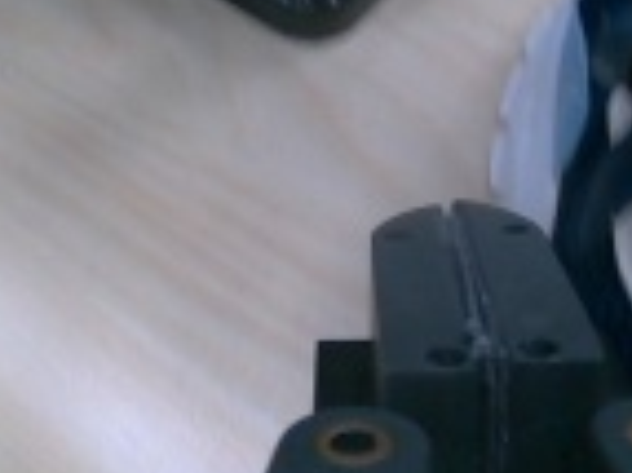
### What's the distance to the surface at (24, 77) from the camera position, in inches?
Close to 8.6 inches.

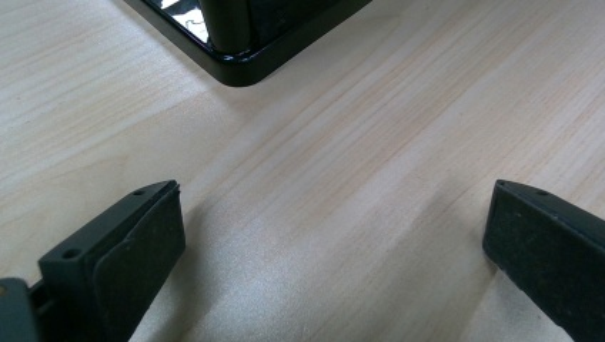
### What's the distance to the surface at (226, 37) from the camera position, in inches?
Close to 4.3 inches.

